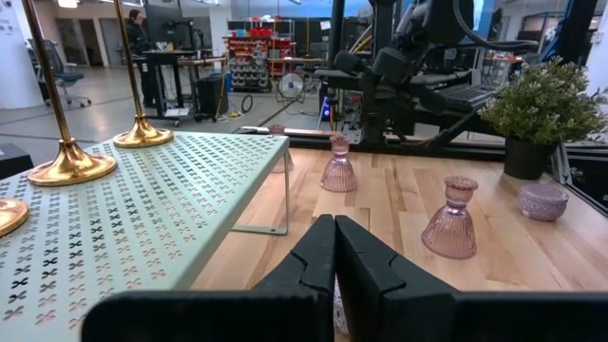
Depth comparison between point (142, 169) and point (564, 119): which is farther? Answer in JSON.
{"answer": "point (564, 119)"}

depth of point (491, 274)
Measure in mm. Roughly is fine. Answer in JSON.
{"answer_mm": 383}

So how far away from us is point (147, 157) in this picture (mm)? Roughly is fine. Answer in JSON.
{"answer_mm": 328}

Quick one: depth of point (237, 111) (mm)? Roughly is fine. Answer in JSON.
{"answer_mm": 3662}

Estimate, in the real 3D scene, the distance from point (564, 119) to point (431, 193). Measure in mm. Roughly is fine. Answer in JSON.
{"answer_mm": 269}

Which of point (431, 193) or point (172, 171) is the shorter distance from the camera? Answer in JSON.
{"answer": "point (172, 171)"}

